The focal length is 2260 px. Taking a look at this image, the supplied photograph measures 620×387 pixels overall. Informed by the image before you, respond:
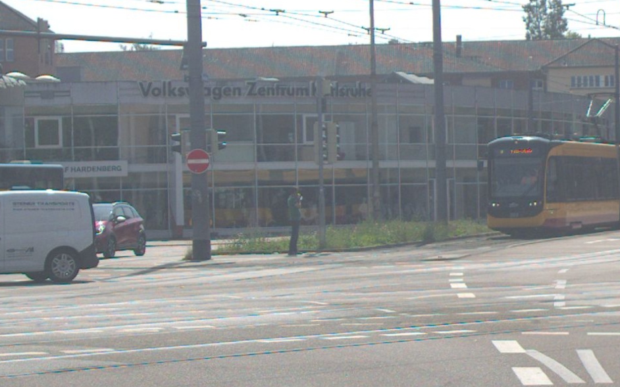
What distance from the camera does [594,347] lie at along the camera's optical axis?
21977 mm

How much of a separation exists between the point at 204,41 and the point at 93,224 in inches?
502

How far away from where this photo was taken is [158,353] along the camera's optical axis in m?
21.6

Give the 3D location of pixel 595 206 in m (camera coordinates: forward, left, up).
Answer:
(78.39, -9.95, -0.45)

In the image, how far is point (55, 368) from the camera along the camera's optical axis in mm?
19973

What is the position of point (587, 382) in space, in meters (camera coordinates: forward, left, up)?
(18.66, -2.30, -1.56)

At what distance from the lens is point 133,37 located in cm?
5620

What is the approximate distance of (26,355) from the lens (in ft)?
71.7

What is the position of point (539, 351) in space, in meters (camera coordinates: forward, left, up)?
(21.43, -2.18, -1.50)

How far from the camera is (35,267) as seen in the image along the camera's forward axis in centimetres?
4327

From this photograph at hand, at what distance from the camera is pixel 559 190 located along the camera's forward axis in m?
75.5

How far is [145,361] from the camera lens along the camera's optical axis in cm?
2064

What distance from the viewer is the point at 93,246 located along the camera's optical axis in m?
43.7
